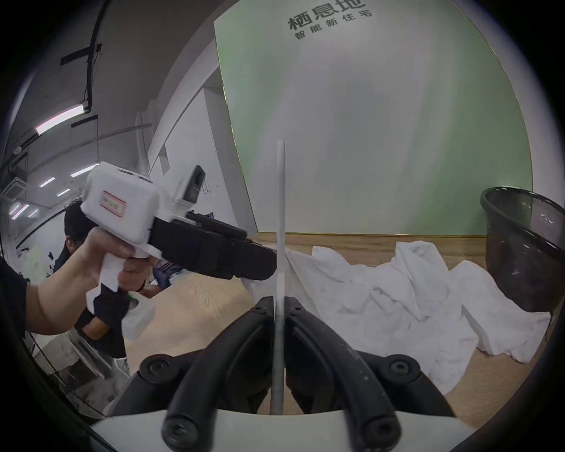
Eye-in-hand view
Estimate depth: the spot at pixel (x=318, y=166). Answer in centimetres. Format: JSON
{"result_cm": 51.4}

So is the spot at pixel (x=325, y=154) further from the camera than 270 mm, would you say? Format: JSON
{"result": true}

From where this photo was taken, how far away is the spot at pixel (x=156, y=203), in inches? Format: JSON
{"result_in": 4.4}

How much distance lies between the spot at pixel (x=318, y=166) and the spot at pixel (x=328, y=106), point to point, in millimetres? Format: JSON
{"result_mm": 202}

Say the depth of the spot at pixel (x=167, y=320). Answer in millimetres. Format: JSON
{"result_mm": 311}

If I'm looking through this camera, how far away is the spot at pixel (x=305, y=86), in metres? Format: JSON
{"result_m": 0.421}

